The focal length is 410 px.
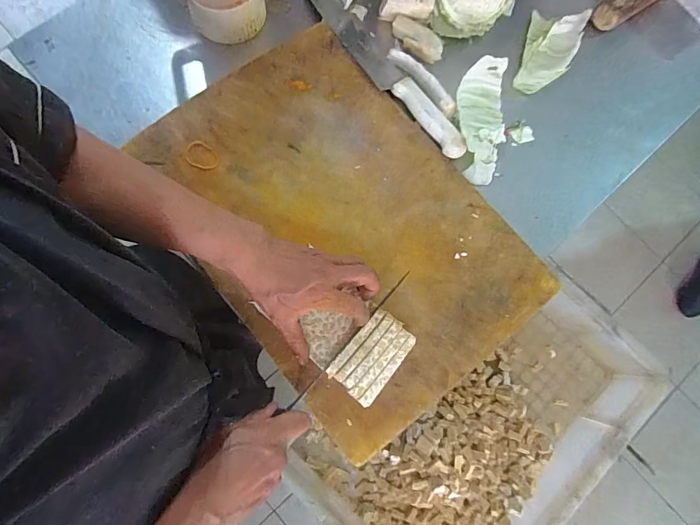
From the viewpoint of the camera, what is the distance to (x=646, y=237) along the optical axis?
57.68 inches

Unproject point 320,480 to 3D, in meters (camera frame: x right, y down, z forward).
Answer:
(-0.059, 0.426, 0.799)

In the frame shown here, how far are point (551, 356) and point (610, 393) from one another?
0.147 m

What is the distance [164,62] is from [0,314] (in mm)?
530

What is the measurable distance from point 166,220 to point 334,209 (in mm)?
205

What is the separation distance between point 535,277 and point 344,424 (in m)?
0.289

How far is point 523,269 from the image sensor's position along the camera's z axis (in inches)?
20.33

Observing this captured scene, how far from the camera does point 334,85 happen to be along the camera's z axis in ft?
1.823

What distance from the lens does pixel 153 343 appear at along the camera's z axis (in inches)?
10.77

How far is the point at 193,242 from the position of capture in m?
0.389

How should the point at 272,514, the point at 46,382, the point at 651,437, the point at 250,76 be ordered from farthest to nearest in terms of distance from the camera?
the point at 651,437 > the point at 272,514 > the point at 250,76 > the point at 46,382

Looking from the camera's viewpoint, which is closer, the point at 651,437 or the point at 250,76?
the point at 250,76

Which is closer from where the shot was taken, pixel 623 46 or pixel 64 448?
pixel 64 448

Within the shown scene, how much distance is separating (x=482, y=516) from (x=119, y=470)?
763 mm

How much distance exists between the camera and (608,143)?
599mm

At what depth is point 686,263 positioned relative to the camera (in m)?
1.456

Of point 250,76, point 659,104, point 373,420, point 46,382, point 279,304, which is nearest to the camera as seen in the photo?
point 46,382

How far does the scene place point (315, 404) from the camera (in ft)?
1.520

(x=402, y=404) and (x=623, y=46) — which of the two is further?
(x=623, y=46)

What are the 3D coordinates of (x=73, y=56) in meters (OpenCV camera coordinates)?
(-0.374, -0.278, 0.554)

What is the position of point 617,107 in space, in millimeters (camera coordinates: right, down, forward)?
(381, -220, 612)

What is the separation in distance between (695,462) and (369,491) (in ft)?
3.765

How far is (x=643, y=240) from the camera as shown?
1.467 meters
